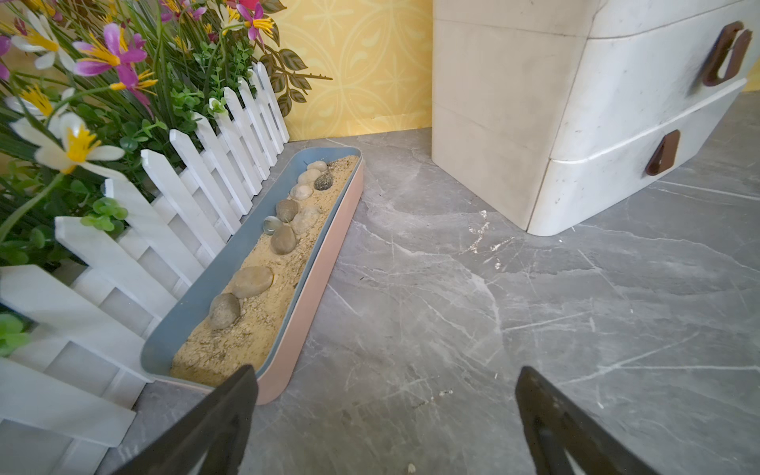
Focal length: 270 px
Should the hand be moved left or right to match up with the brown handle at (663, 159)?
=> right
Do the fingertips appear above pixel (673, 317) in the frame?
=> no
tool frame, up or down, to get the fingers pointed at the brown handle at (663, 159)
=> up
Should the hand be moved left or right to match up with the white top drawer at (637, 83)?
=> right
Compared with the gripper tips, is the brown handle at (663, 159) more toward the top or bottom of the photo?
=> top
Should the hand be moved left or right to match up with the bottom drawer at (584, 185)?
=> right
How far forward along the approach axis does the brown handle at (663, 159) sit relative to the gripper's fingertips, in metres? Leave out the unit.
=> 0.189
